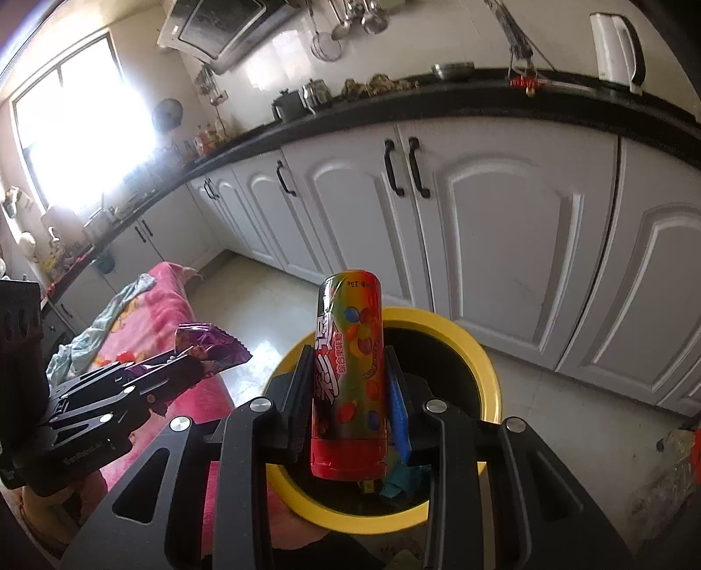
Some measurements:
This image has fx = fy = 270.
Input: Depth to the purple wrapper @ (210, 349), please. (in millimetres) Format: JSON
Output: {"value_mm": 145}
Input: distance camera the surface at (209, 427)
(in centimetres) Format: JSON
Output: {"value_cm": 7.1}
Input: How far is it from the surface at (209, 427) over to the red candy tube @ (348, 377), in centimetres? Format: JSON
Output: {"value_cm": 5.5}
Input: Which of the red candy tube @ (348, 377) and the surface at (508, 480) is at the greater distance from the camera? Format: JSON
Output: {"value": "red candy tube @ (348, 377)"}
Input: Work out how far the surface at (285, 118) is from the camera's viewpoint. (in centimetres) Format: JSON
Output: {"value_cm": 110.2}
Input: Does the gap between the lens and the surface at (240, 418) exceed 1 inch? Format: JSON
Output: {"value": true}
